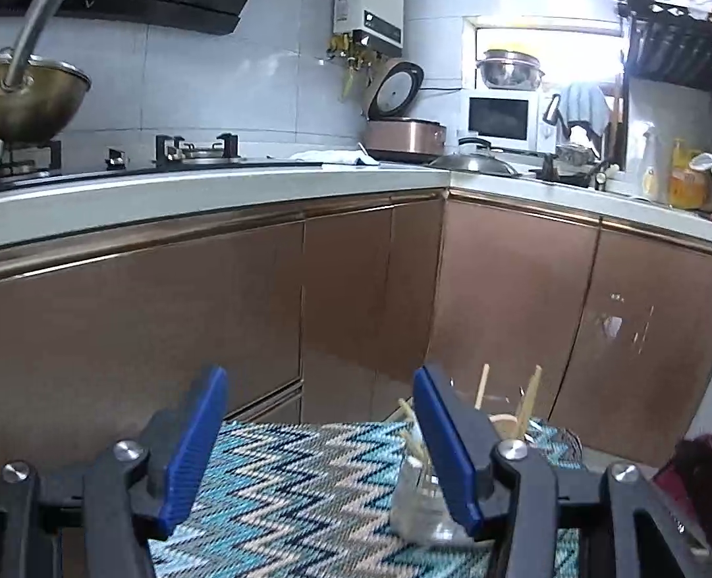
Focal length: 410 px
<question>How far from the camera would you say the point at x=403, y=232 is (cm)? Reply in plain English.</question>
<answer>Seen from the camera, the point at x=403, y=232 lies at a depth of 94.8 centimetres.</answer>
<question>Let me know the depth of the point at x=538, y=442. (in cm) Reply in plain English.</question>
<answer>The camera is separated from the point at x=538, y=442 by 52.2 centimetres.</answer>
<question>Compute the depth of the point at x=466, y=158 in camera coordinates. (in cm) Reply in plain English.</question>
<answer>The point at x=466, y=158 is at a depth of 112.8 centimetres.</answer>
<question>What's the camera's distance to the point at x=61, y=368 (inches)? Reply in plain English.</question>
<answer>From the lens, the point at x=61, y=368 is about 14.2 inches away.</answer>
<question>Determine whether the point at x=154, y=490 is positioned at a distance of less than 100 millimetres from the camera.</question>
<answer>yes</answer>
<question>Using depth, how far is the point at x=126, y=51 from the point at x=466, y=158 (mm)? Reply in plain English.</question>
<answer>The estimated distance from the point at x=466, y=158 to the point at x=126, y=51 is 990 millimetres.</answer>
